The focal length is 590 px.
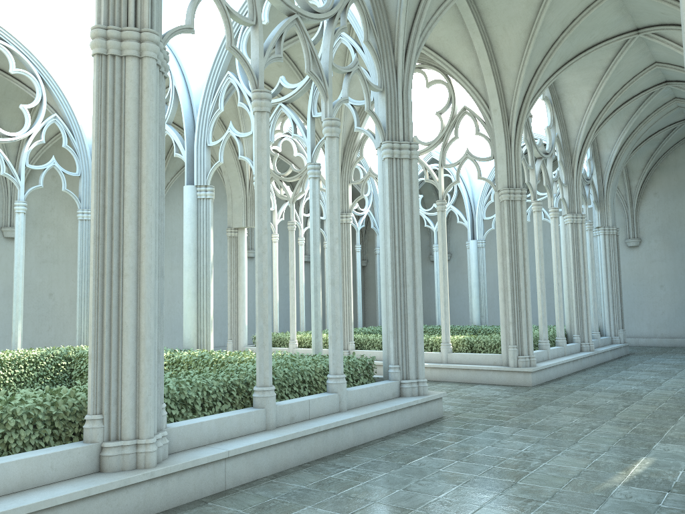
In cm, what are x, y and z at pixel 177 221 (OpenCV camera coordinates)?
(-587, -125, 2113)

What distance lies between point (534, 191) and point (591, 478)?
31.4 feet

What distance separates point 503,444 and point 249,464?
121 inches

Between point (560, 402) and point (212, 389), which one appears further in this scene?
point (560, 402)

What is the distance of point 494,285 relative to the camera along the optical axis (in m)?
26.0

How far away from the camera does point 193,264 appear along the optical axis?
37.3ft

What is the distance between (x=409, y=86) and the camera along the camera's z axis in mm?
8967

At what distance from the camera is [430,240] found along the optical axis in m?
27.9

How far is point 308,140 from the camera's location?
998 cm

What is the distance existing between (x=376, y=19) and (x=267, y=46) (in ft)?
8.50

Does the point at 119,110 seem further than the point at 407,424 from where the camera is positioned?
No

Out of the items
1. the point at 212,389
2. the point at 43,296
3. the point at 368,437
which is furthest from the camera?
the point at 43,296

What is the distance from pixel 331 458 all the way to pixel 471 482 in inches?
65.4

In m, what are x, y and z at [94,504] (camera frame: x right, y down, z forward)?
(-1.83, 1.83, 4.38)

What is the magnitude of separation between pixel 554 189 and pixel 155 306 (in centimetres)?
1281

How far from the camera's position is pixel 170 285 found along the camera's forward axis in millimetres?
20685

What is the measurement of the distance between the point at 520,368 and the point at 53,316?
13.2 m

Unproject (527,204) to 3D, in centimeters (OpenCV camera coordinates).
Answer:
(791, -224, 2536)

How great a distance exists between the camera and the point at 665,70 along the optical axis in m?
15.8

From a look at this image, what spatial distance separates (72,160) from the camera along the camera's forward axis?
59.5ft

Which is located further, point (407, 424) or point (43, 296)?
point (43, 296)

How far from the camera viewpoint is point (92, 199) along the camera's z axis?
195 inches

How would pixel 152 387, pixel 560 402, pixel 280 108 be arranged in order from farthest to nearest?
pixel 280 108
pixel 560 402
pixel 152 387
